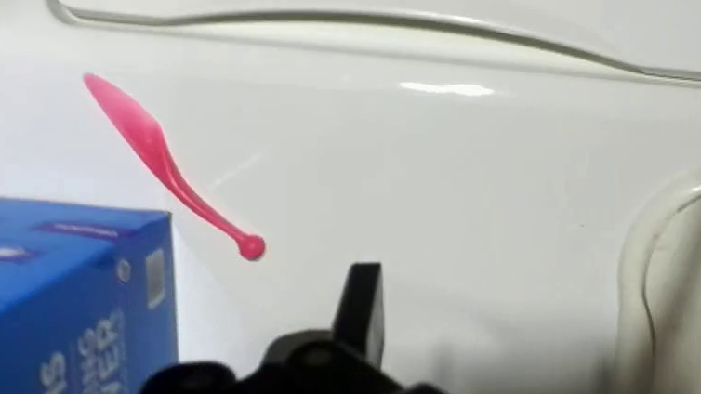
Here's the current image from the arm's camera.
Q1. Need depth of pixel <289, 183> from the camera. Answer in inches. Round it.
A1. 21 inches.

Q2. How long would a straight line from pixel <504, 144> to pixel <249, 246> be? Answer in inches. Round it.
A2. 8 inches.

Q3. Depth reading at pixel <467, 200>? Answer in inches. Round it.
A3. 20 inches.

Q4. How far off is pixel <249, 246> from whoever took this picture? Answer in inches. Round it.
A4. 21 inches.

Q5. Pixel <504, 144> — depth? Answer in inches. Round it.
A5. 19 inches.

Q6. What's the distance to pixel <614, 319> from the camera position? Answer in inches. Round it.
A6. 20 inches.

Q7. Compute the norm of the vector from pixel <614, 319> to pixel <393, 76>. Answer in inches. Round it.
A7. 10 inches.

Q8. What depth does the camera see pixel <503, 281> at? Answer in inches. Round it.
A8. 20 inches.

